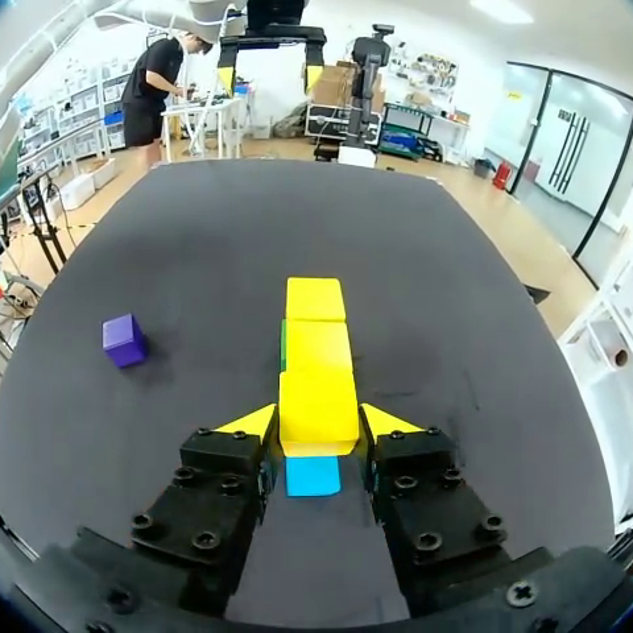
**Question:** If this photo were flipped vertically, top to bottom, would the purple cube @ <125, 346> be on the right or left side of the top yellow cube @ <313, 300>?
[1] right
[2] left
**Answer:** [2] left

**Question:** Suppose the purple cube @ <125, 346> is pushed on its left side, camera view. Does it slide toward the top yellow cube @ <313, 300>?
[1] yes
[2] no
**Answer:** [1] yes

